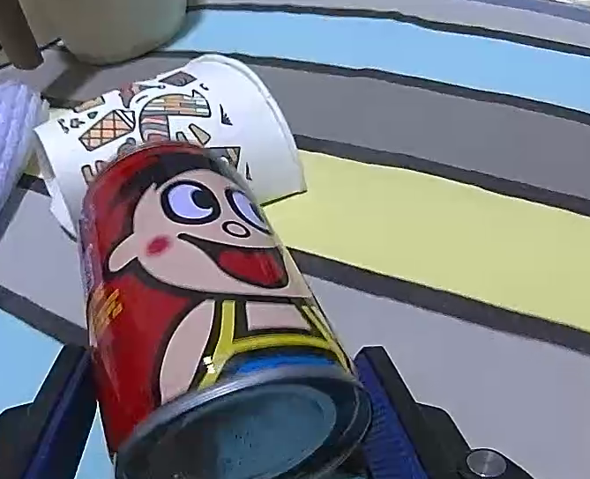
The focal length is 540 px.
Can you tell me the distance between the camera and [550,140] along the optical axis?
0.663 ft

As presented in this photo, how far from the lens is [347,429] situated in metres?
0.10

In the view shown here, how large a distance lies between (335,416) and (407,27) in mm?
228

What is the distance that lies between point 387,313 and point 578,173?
9.8 cm

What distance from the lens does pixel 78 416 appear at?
0.09 m

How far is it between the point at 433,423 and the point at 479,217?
105 millimetres

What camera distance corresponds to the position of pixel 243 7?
1.010 ft

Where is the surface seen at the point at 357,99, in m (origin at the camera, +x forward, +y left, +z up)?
(0.232, -0.028, 0.061)

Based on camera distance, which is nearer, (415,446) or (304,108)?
(415,446)

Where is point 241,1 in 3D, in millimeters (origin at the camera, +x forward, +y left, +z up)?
(314, 30, 148)

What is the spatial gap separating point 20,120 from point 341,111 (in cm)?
14.4

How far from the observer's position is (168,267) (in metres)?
0.11

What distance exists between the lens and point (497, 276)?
0.17 m

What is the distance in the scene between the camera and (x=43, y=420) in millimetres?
83

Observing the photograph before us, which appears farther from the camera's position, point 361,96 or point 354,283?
point 361,96

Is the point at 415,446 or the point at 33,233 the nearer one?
the point at 415,446

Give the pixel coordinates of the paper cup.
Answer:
(179, 135)

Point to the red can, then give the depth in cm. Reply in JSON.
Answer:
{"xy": [205, 311], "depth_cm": 9.8}

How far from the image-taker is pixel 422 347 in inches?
6.02
